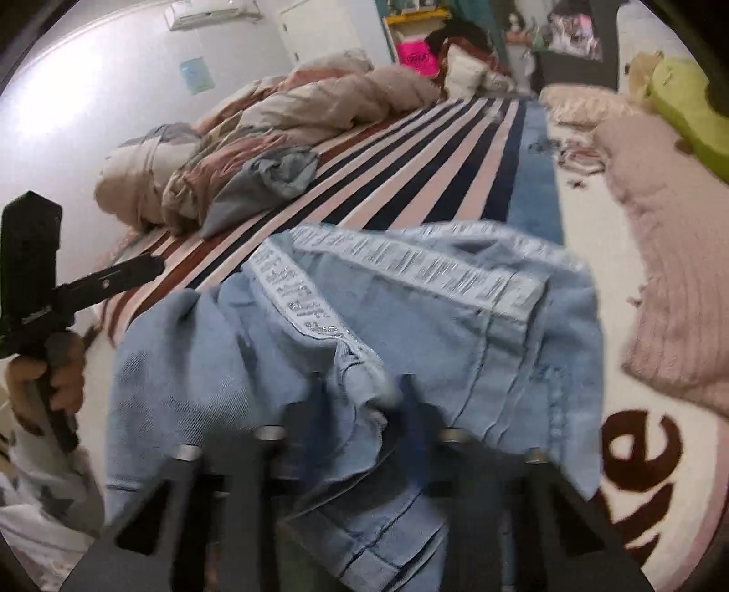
depth from camera for pixel (257, 196)
[centimeters] Number only.
43.6
depth from camera for pixel (213, 254)
[centimeters] Number only.
40.4
depth from camera for pixel (286, 301)
[centimeters] Number only.
15.4
depth from camera for pixel (249, 411)
[centimeters] Number only.
11.2
depth from camera for pixel (207, 226)
[centimeters] Number only.
44.3
depth from camera for pixel (419, 119)
[centimeters] Number only.
75.0
Find the depth of pixel (184, 189). [centimeters] Number only.
42.8
How far from pixel (184, 189) is pixel (419, 119), in centimeters? Number only.
73.6
